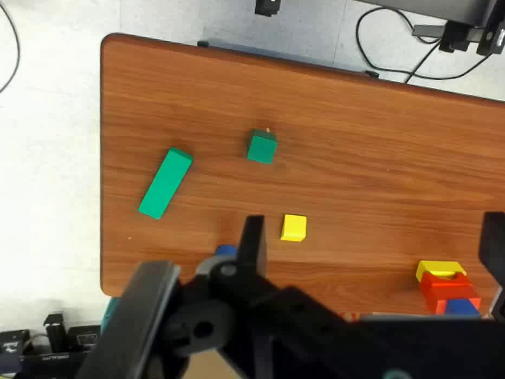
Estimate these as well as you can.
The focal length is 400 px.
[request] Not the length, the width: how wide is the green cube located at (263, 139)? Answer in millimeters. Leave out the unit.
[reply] 31
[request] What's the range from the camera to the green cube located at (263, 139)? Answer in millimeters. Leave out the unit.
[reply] 453
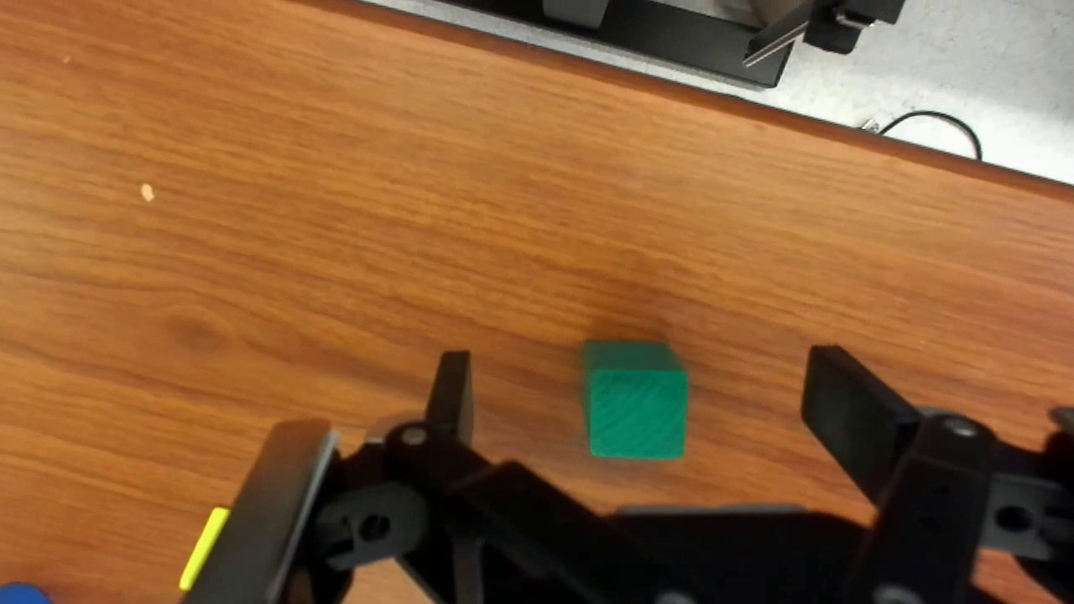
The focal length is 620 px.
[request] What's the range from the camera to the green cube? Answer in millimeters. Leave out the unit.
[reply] 194
